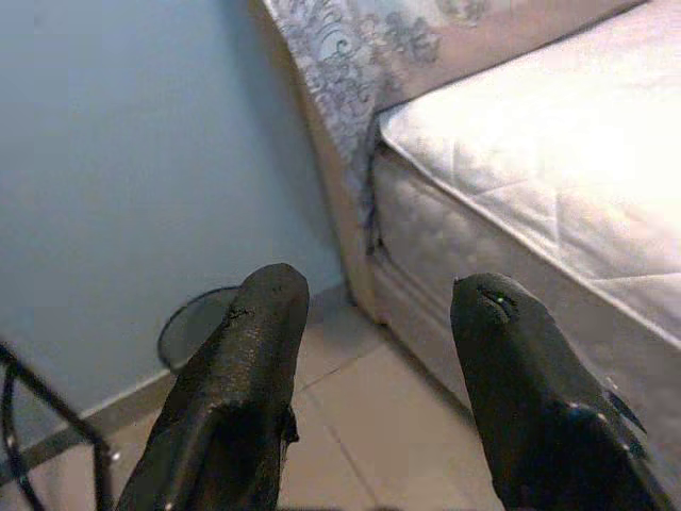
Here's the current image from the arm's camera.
Q: Looking at this photo, what's the depth of the spot at <383, 397>? No need to be exact. Spell it out.
A: Eighty-eight centimetres
Q: Looking at this photo, what's the depth of the spot at <289, 102>? No need to be exact. Spell it out.
A: Eighty-five centimetres
Q: Looking at this photo, what's the depth of the spot at <528, 227>? No need to be exact. Spell it out.
A: Fifty-two centimetres
Q: Looking at this photo, what's the depth of the spot at <187, 325>? No need to be exact. Spell it out.
A: Ninety-two centimetres
Q: Looking at this photo, what's the depth of the spot at <446, 421>? No need to be exact. Spell it out.
A: Eighty-three centimetres
Q: Looking at this photo, what's the depth of the spot at <232, 96>? No need to be exact. Spell it out.
A: Eighty centimetres
